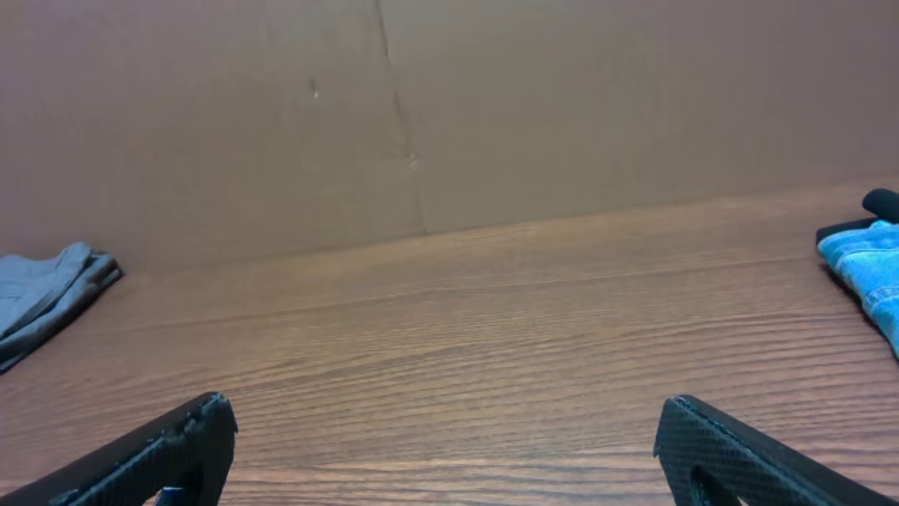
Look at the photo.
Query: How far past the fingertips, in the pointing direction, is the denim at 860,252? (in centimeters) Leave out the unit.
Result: 26.7
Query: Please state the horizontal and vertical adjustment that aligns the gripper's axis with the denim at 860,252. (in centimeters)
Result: right: 33.8, down: 8.3
